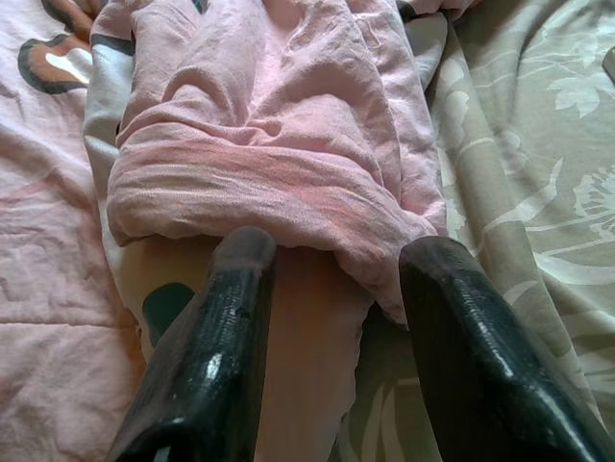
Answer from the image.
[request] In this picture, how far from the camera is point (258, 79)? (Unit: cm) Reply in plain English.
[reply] It's 16.5 cm away.
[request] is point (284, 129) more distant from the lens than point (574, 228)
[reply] no
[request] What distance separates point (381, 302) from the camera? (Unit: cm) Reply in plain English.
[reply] It's about 14.5 cm away.
